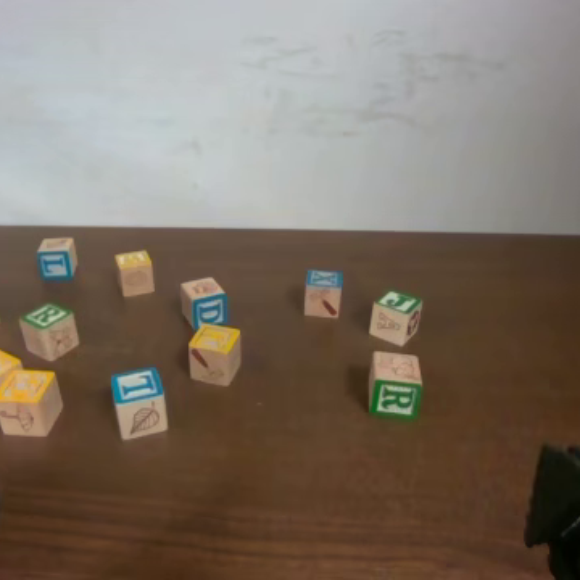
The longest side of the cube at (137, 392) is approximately 42 mm.
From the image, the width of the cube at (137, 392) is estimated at 28 mm.
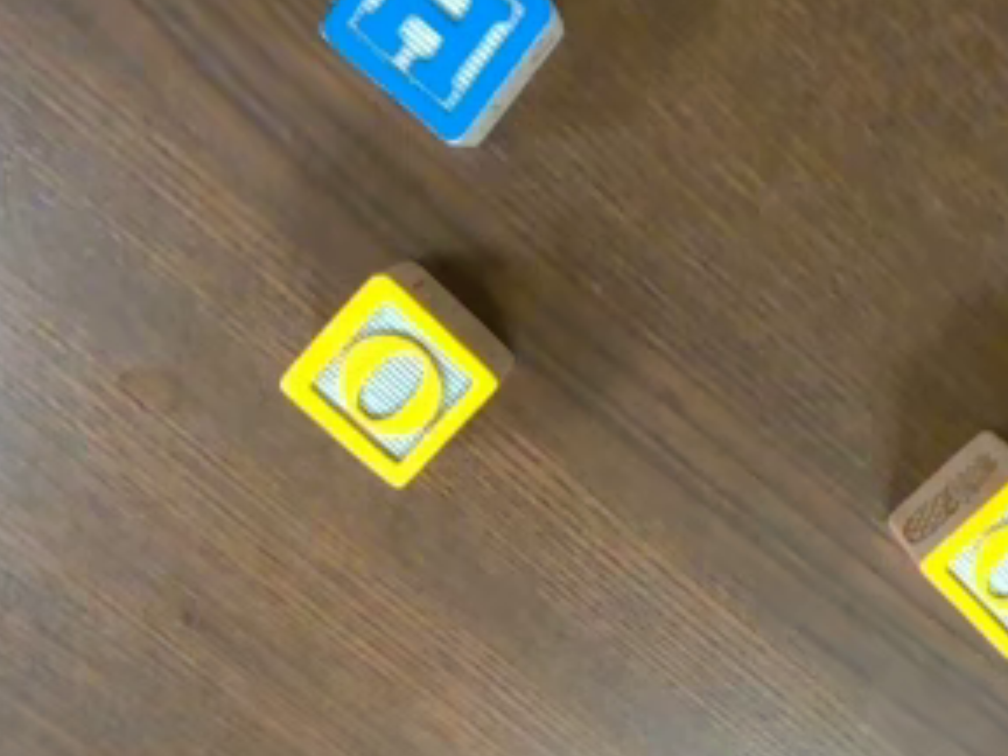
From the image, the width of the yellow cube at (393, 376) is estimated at 31 mm.
